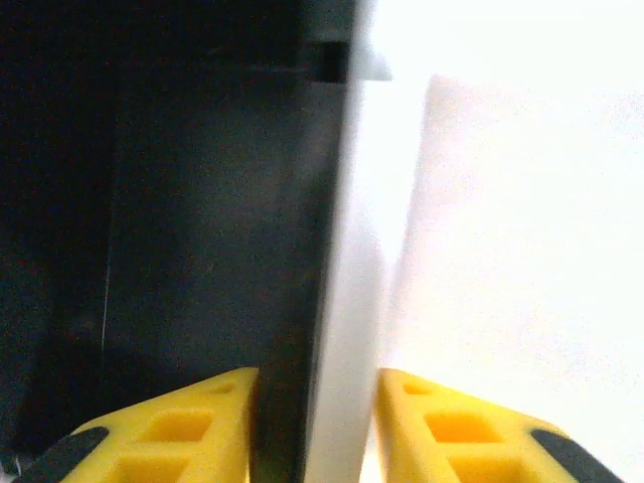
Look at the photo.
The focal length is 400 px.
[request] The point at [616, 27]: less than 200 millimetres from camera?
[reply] Yes
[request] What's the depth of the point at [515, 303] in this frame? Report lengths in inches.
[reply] Close to 5.3 inches.
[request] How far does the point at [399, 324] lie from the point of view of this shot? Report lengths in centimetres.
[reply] Its depth is about 14.5 centimetres.
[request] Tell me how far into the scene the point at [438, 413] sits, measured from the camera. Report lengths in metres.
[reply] I'd say 0.071 metres.
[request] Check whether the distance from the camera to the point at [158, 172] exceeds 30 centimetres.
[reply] No
